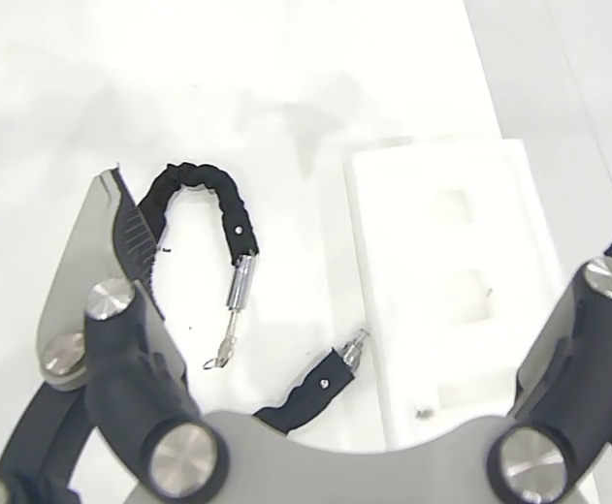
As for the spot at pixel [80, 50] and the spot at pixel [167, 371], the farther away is the spot at pixel [80, 50].
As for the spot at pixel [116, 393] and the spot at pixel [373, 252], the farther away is the spot at pixel [373, 252].
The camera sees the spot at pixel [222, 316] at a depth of 48 cm.
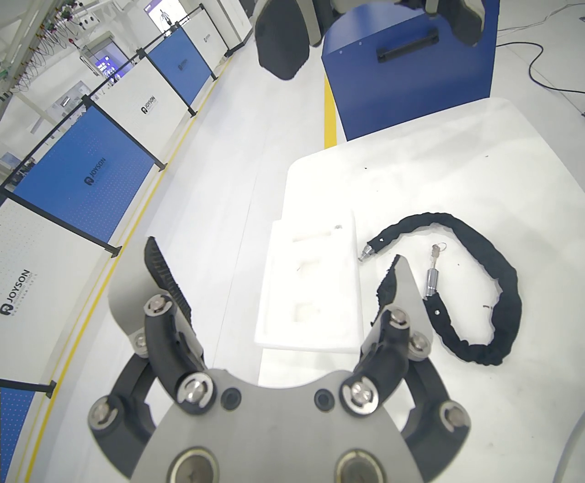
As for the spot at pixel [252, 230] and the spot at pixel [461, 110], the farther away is the spot at pixel [252, 230].
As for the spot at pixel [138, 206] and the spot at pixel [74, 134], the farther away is the spot at pixel [138, 206].
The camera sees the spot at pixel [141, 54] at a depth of 316 cm.
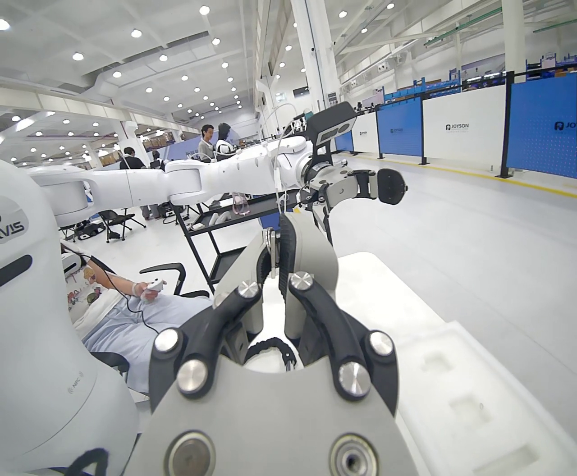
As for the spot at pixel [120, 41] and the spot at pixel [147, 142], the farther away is the spot at pixel [147, 142].
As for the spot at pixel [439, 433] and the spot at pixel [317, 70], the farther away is the spot at pixel [317, 70].
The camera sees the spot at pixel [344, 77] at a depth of 598 cm.
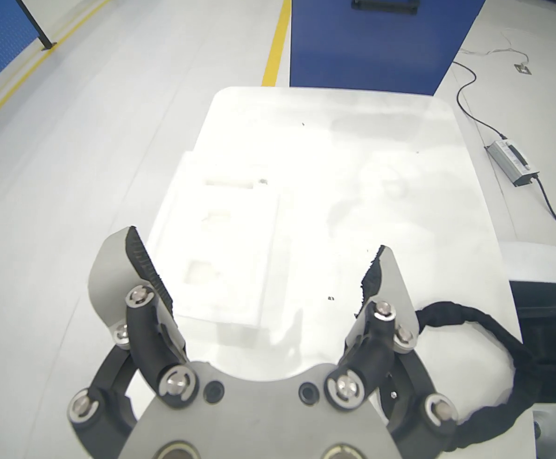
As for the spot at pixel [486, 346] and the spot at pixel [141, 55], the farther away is the spot at pixel [141, 55].
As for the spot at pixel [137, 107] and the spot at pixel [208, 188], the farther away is the spot at pixel [137, 107].
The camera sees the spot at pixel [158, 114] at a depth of 145 cm.
